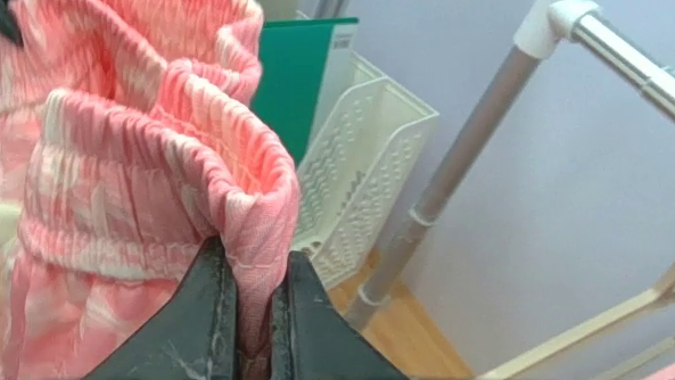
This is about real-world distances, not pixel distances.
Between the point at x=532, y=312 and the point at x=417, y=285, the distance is 8 in.
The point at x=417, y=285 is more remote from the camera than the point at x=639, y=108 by 12 in.
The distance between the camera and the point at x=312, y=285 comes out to 5 in.
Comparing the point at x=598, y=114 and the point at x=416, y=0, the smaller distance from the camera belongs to the point at x=598, y=114.
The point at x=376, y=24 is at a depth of 41 in.
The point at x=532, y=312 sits 35 in from the camera.
